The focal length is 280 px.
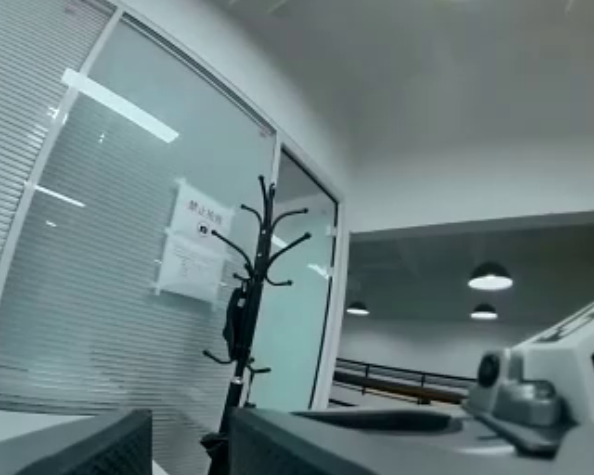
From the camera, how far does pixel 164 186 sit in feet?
3.264

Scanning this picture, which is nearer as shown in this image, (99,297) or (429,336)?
(99,297)

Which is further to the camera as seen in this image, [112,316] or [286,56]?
[286,56]

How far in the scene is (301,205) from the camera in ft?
6.332

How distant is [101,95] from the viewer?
801 mm

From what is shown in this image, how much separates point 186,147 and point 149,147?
0.185 metres

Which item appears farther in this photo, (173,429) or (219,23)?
(219,23)

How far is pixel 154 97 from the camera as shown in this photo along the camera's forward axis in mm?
1005

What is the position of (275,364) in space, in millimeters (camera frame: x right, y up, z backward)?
(-90, -727, -1538)

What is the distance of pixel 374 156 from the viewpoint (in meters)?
2.599

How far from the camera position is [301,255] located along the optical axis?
1855 millimetres

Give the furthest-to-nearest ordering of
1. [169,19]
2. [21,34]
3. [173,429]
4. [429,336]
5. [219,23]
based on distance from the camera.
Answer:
[429,336], [219,23], [169,19], [173,429], [21,34]

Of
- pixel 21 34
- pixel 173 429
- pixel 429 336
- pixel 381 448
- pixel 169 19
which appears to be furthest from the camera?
pixel 429 336

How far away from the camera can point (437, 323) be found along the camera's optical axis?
5667 millimetres

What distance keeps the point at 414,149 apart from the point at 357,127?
0.668 m

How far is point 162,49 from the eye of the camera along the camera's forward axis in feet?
3.511

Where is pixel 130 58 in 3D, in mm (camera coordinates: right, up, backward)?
(-615, 780, -926)

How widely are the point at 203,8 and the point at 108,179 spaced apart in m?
1.264

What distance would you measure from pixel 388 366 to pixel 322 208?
4843mm

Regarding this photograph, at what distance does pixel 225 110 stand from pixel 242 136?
0.159 meters

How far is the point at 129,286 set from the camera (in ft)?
2.698

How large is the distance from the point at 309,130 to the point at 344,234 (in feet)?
2.738

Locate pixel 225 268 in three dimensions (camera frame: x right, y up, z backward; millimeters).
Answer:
(-309, -135, -1208)
